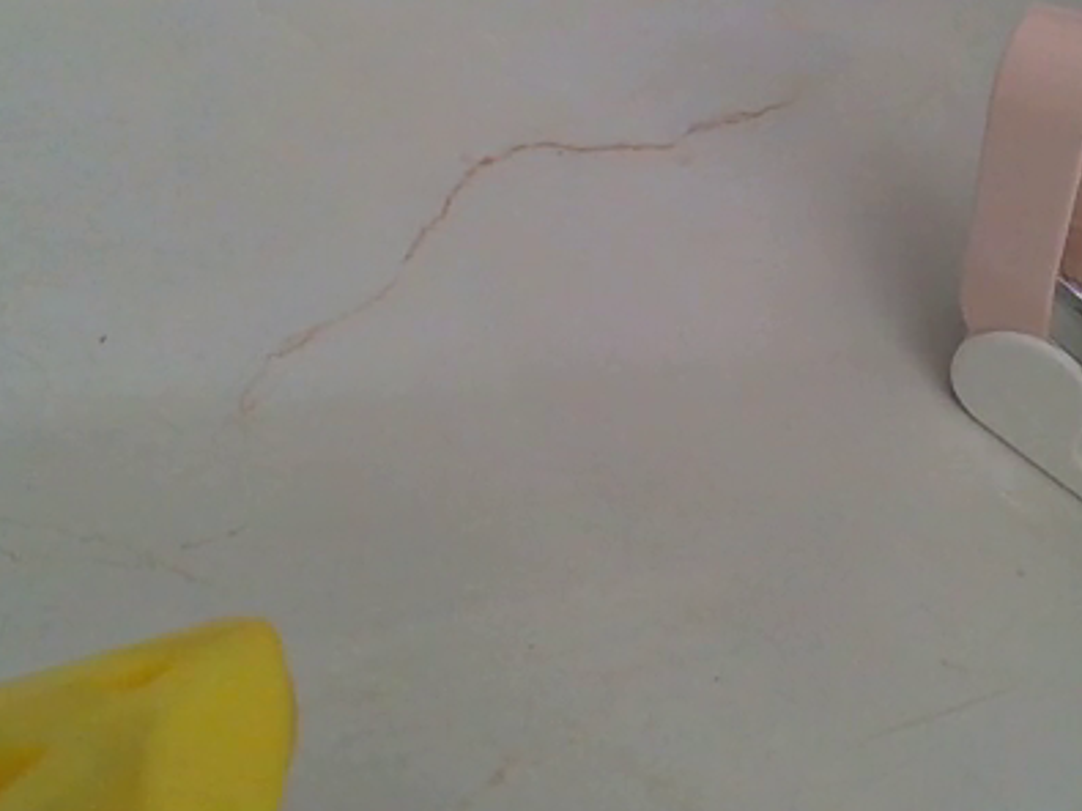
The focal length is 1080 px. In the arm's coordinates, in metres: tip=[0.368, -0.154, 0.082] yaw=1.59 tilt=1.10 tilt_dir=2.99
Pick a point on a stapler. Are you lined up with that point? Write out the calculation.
Stapler: at (1050, 245)
Spot straight below the gripper: (539, 803)
Error right in the image ≈ 0.069 m
Error up in the image ≈ 0.078 m
Image right, in the arm's axes = (cos(yaw), sin(yaw)) = (cos(1.59), sin(1.59)) = (-0.019, 1.000)
Image up, in the arm's axes = (-sin(yaw), cos(yaw)) = (-1.000, -0.019)
Move = error right * image right + error up * image up = 0.069 * (-0.019, 1.000) + 0.078 * (-1.000, -0.019) = (-0.079, 0.068) m
Goal = tip + move = (0.368, -0.154) + (-0.079, 0.068) = (0.289, -0.086) m
Distance to move = sqrt((-0.079)^2 + 0.068^2) = 0.104 m
Lined up (within 0.02 m)? 0.104 >= 0.02, so no
